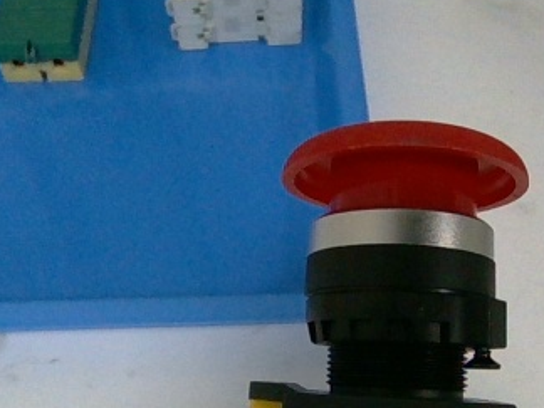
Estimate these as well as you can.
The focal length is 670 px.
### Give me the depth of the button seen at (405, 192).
Roughly 8.7 centimeters from the viewpoint.

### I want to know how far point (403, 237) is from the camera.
Maybe 8.4 centimeters.

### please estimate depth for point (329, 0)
I'd say 39.5 centimeters.

